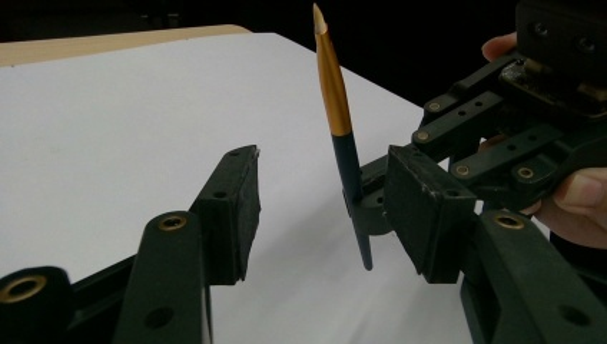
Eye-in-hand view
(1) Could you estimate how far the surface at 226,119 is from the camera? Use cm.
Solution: Somewhere near 32.4cm.
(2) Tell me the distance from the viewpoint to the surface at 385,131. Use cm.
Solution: I'd estimate 39.6cm.
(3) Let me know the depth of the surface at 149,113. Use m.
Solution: 0.297m from the camera.
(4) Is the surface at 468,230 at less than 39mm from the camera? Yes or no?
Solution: No.
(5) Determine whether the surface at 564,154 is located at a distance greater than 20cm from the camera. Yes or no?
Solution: No.
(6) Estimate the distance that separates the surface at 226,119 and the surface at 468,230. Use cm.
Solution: Estimated: 28.3cm.
